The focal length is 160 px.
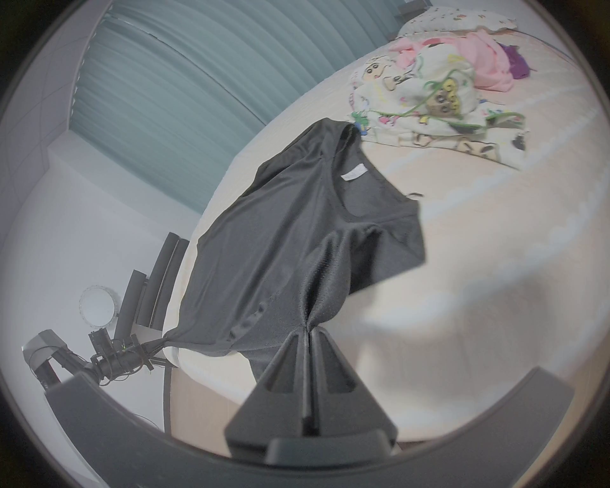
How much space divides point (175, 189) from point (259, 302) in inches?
98.63

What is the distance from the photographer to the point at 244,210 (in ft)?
1.251

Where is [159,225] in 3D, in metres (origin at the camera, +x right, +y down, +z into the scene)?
(-1.921, -0.248, 1.726)

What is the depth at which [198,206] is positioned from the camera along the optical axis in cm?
217.2

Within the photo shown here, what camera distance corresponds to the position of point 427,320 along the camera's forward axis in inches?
3.55

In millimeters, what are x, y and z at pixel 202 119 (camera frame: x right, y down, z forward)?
(-1005, -1218, 1211)

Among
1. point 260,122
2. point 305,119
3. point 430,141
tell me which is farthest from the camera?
point 260,122

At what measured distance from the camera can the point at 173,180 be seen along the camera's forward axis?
172.7 cm

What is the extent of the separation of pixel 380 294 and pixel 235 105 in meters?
1.782

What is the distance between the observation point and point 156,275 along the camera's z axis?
147.1cm

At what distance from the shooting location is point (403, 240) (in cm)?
12.2

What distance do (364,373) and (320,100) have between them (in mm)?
773

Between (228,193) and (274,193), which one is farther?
(228,193)

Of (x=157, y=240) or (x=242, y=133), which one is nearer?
(x=242, y=133)

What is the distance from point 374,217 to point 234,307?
0.730ft

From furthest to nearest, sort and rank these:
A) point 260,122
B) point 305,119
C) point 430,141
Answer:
point 260,122 → point 305,119 → point 430,141

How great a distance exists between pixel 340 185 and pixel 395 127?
0.100m

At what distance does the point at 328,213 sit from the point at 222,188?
34.21 inches

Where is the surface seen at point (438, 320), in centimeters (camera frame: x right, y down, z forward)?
(8.9, 5.1, 8.6)

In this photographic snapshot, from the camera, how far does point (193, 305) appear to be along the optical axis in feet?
1.171

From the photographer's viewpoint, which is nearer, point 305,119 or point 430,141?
point 430,141

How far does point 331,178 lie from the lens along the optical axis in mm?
200

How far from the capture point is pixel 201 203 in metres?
2.149
